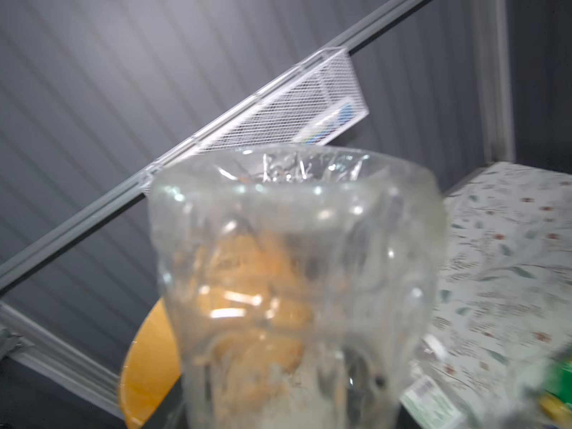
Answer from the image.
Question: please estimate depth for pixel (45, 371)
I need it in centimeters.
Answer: 50.6 cm

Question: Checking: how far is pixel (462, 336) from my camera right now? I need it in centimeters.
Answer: 42.5 cm

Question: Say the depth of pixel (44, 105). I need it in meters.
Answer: 0.387 m

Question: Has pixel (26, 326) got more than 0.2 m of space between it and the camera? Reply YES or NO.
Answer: YES

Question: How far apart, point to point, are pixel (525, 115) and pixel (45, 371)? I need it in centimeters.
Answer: 123.8 cm

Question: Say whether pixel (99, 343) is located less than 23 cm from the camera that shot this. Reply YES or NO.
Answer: NO

